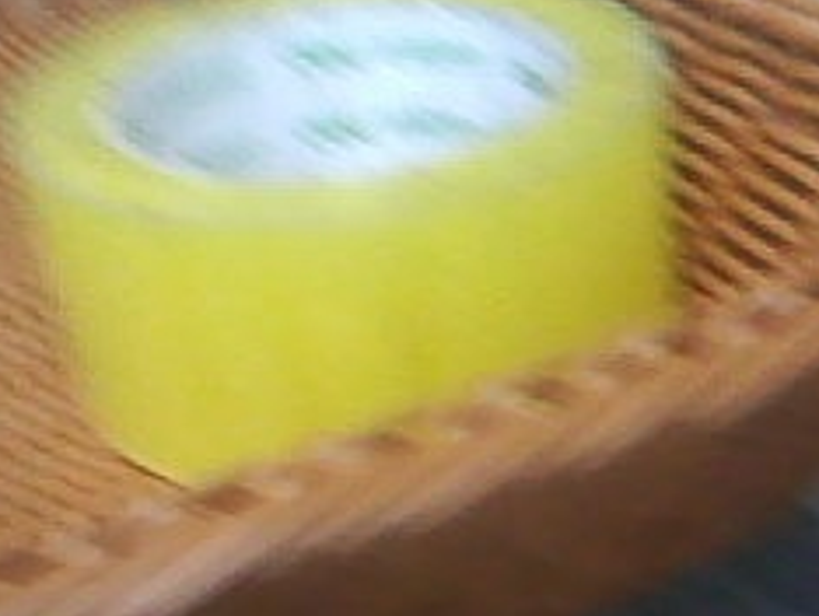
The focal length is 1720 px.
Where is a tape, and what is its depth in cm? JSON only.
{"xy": [334, 197], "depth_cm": 25.1}
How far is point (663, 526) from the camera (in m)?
0.25
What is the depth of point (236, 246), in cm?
25.0
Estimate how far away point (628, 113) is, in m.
0.27
